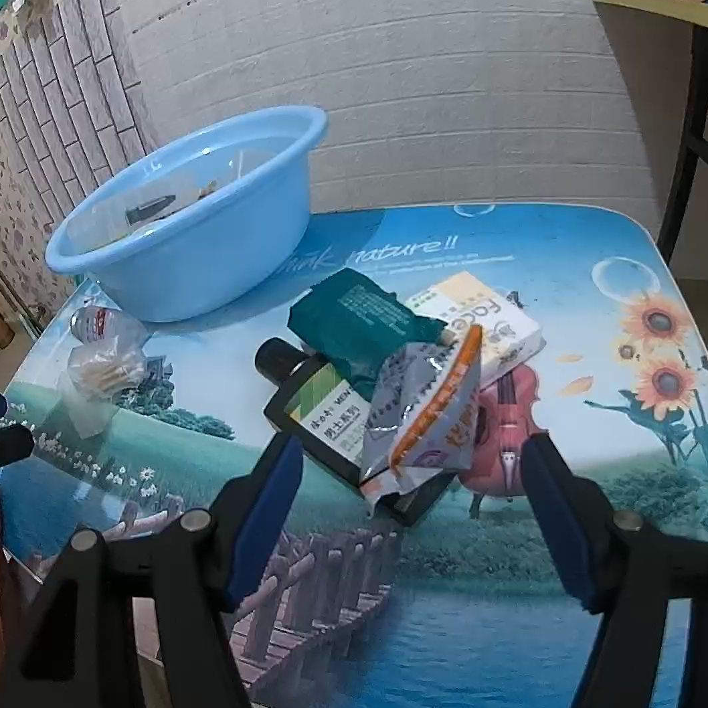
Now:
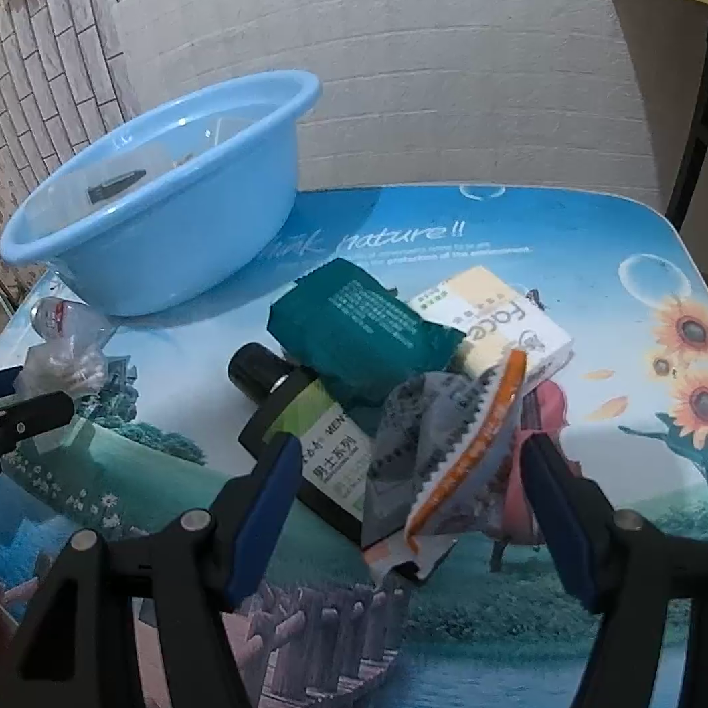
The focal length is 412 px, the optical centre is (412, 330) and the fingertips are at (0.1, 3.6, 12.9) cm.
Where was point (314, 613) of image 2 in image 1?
[322, 554]
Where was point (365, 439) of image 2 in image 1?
[366, 405]
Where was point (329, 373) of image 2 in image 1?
[338, 357]
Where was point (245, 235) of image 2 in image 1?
[265, 253]
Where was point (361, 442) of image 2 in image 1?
[362, 409]
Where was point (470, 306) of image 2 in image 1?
[454, 303]
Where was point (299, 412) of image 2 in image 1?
[313, 388]
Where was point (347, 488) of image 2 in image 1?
[351, 444]
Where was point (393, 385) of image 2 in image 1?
[386, 358]
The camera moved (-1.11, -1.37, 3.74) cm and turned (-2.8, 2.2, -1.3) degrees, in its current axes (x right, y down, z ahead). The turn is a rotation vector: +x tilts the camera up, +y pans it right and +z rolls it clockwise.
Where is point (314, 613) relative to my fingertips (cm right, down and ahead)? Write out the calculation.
In image 1: (322, 554)
Lens distortion: too large to triangulate
Estimated depth ≈ 11.7 cm
Right of the camera ≈ -3.4 cm
Down from the camera ≈ 10.0 cm
Offset = (right, down, depth) - fingertips = (-3.4, 10.0, 11.7) - (0.1, 3.6, 12.9) = (-3.5, 6.4, -1.2) cm
Would the fingertips close on that exact spot? no
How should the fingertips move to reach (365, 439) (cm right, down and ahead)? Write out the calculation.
In image 1: (366, 405)
Lens distortion: small
Without the rotation = (366, 405) rotated by (2.8, -2.2, 1.3) degrees = (349, 383)
Disparity in y = 383 - 439 = -56 px
Pixels from centre = 383 - 330 = 53 px
Depth = (focal length * move down - pixels from centre * move ahead) / disparity = (412 * (-1.37) - 53 * 3.74) / (-56) = (-564.44 - 198.22) / (-56) = -762.66 / (-56) = 13.6 cm
Right of the camera = (x - centre x) * depth / focal length = (365 - 412) * 13.6 / 412 = -1.6 cm
Down from the camera = (y - centre y) * depth / focal length = (439 - 330) * 13.6 / 412 = 3.6 cm
Offset = (right, down, depth) - fingertips = (-1.6, 3.6, 13.6) - (0.1, 3.6, 12.9) = (-1.7, 0.0, 0.7) cm
Would the fingertips close on that exact spot? maybe
